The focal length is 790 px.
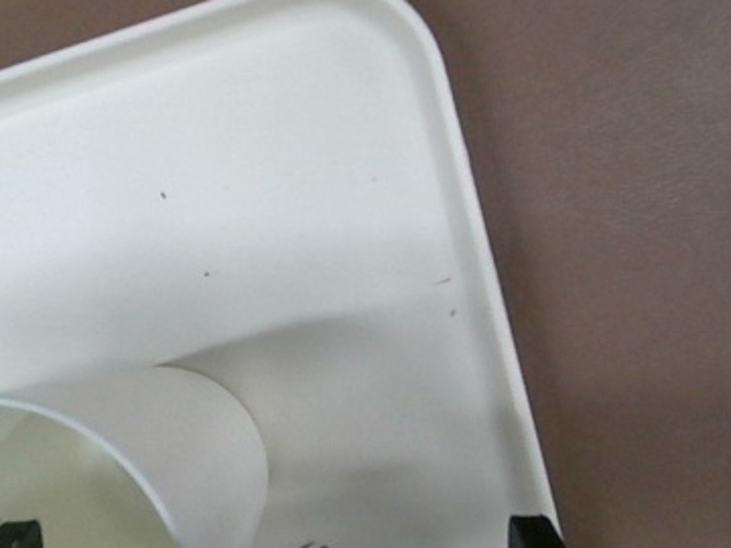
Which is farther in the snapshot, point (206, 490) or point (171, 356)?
point (171, 356)

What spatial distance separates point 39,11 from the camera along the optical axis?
22.1 centimetres

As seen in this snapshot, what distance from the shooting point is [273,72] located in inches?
8.25

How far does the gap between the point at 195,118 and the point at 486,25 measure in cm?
8.2

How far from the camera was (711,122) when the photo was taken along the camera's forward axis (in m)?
0.20

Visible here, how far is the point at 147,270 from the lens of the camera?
220mm

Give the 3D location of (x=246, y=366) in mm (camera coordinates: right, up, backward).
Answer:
(-33, -25, -217)

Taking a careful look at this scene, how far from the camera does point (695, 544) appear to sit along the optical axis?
20.6 centimetres

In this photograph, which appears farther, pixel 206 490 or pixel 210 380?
pixel 210 380

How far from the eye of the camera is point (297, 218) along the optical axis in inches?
8.34

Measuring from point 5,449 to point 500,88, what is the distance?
0.509 feet

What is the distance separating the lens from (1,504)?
0.19 meters

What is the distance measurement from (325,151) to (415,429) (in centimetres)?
7.8

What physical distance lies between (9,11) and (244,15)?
0.07m

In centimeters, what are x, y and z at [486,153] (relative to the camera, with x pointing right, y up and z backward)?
(3.1, 3.2, -20.6)

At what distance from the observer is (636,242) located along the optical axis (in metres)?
0.20

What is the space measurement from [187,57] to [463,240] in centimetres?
9.1

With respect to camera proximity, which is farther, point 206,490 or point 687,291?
point 687,291

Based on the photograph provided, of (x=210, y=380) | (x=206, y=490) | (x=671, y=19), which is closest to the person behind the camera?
(x=206, y=490)

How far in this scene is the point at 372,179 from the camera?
0.21 meters

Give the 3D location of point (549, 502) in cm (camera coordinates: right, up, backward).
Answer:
(4.6, -5.7, -20.0)

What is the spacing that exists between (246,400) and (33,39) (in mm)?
122

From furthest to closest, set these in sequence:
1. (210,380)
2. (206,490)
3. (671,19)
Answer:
(210,380)
(671,19)
(206,490)
